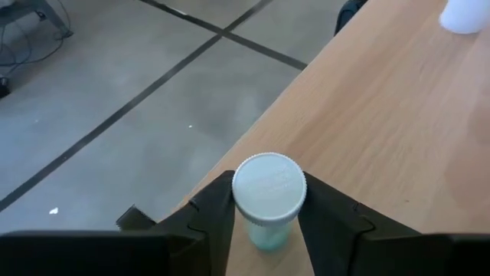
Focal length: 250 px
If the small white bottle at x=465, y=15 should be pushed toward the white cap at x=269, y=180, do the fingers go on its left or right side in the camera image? right
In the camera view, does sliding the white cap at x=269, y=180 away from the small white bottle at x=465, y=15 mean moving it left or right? left
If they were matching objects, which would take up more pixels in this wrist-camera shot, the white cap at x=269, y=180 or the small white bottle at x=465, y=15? the white cap
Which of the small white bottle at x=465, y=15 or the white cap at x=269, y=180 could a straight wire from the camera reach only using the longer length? the small white bottle
